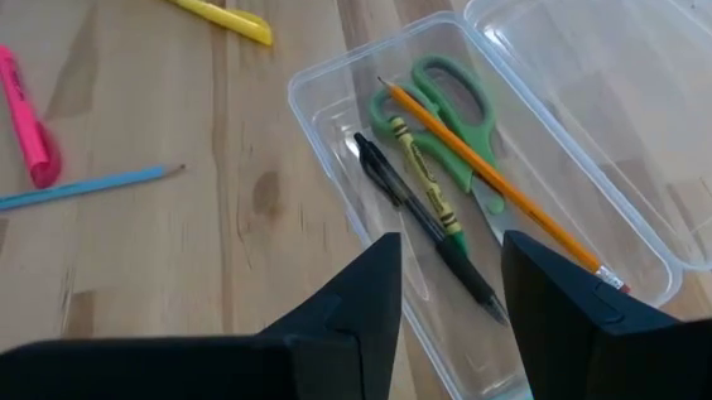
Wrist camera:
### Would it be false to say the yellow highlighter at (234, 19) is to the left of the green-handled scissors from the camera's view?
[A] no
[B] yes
A

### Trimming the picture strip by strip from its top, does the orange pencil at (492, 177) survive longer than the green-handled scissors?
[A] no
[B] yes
B

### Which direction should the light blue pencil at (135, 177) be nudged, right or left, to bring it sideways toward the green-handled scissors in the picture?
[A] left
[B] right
B

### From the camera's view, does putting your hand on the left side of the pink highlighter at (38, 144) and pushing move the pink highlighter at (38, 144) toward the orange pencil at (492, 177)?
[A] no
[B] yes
B

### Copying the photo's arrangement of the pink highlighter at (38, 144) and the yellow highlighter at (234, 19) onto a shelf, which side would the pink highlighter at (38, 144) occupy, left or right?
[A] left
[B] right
A

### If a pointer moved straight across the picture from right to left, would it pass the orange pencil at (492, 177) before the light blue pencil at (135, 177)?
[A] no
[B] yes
B

